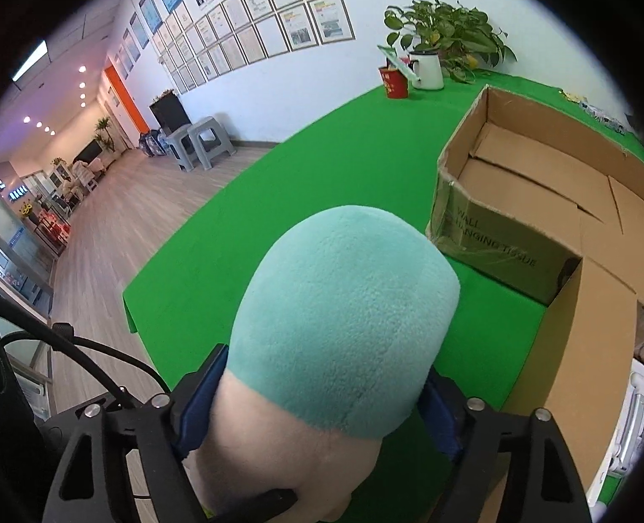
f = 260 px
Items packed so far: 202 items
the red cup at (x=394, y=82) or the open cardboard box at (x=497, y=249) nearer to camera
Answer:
the open cardboard box
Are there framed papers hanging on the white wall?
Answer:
Yes, many of them.
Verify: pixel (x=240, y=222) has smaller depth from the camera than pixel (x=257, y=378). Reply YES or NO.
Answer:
NO
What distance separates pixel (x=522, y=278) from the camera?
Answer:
15.4 centimeters
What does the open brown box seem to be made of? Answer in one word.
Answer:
Cardboard
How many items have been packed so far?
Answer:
202 items
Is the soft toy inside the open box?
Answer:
No, the gripper is holding it outside the box.
